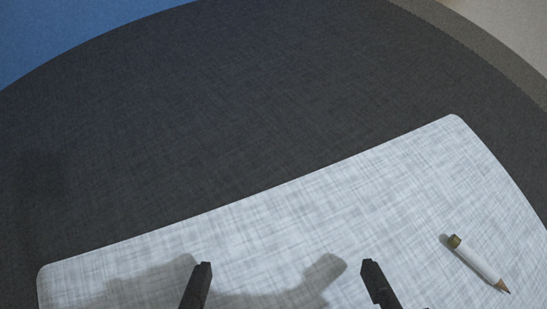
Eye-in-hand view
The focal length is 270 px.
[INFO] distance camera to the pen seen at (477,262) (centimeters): 16.3
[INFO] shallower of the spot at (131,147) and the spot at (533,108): spot at (131,147)
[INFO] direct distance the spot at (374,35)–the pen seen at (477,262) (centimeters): 37.4
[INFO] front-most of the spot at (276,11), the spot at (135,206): spot at (135,206)
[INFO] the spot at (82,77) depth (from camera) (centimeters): 29.6
